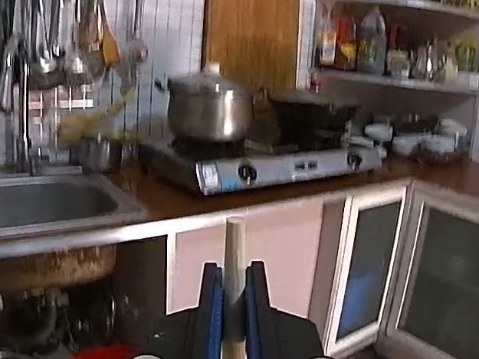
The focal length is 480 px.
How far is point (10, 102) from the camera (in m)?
1.035
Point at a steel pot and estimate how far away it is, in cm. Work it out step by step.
Position in the image: (208, 107)
Edge pixels: (167, 119), (251, 94)
Apparent span = √((251 − 167)² + (119 − 94)²) = 88 px
Actual span ≈ 24.3 cm
Distance from the camera = focal length × actual span ÷ apparent span = 480 × 24.3 ÷ 88 = 132.5 cm
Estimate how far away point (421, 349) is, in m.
1.542
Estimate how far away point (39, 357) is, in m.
1.169
